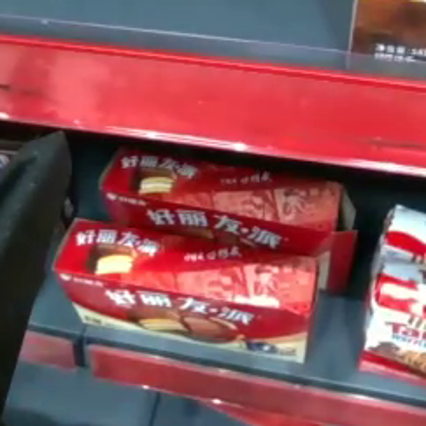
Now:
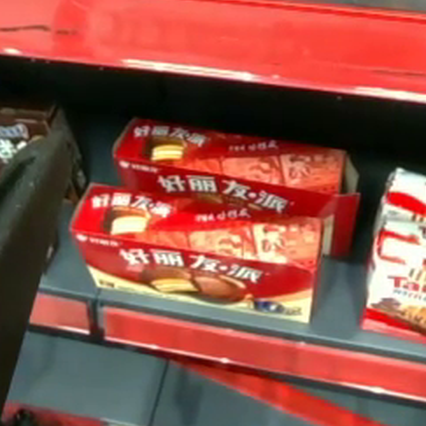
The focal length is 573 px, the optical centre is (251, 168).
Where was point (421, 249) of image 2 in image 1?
[421, 296]
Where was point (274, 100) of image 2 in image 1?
hidden
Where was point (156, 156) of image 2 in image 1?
[145, 190]
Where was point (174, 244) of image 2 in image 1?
[161, 286]
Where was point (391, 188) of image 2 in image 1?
[390, 227]
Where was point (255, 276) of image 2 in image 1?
[246, 318]
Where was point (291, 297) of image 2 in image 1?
[285, 338]
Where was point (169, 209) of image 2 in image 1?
[156, 247]
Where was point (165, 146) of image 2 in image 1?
[154, 178]
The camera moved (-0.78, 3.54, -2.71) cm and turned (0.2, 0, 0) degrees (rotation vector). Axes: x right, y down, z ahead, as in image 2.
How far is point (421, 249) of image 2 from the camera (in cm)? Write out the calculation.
Match in image 1: (421, 296)
Lens distortion: small
Corrected for the turn = (421, 296) rotated by (-0.2, 0, 0) degrees = (421, 298)
Parallax in y = 298 - 249 = 49 px
Pixels from centre = 298 - 168 = 130 px
Depth = (focal length * move down - pixels from centre * move ahead) / parallax = (573 * 3.54 - 130 * (-2.71)) / 49 = (2028.42 - (-352.3)) / 49 = 2380.72 / 49 = 48.6 cm
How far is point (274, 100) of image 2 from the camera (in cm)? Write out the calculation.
Match in image 1: hidden, so can't triangulate
Estimated depth ~ 70.9 cm
